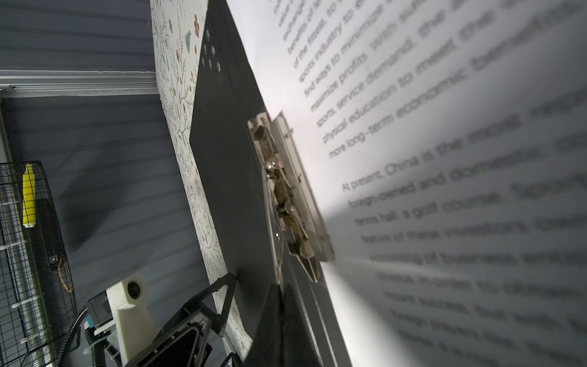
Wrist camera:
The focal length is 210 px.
**Question:** Order the point at column 153, row 240 and the silver metal clip located at column 286, row 190 by distance to the camera: which is closest?
**Answer:** The silver metal clip located at column 286, row 190

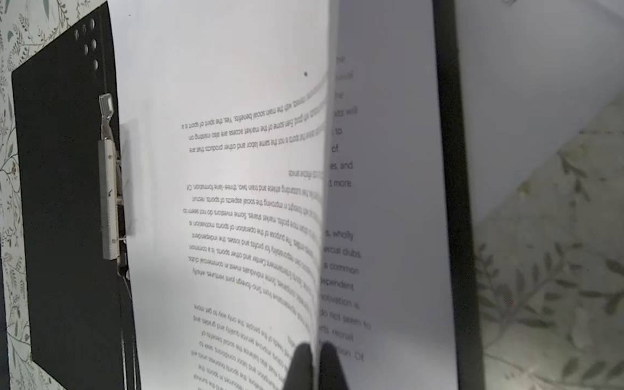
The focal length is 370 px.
**Question:** Order the thin white printed paper sheet located at column 243, row 177 and the shiny silver metal clip located at column 107, row 199 by distance to the camera: which is closest?
**Answer:** The thin white printed paper sheet

